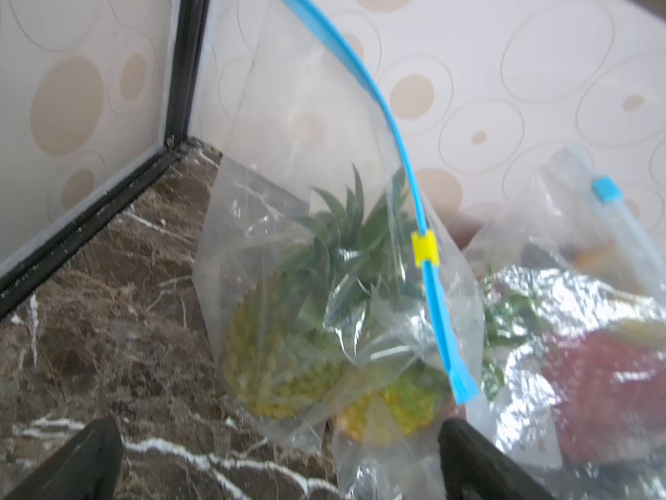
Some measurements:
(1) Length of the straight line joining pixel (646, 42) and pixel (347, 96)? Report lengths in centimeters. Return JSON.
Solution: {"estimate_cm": 43.0}
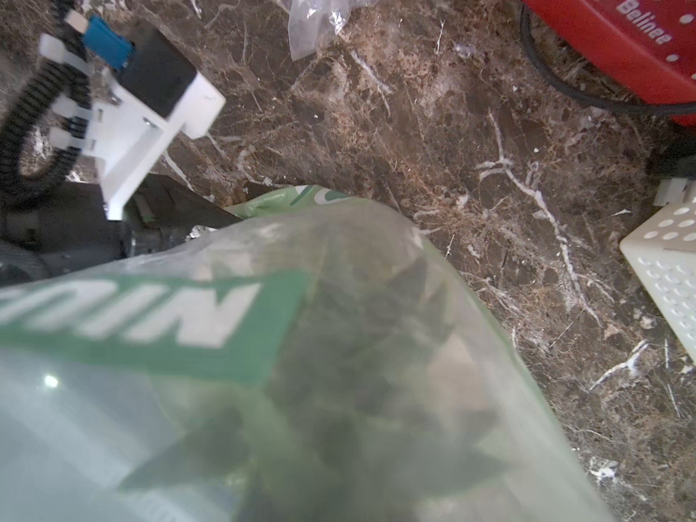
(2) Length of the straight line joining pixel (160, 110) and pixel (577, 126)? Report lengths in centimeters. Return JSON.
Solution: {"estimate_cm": 33.7}
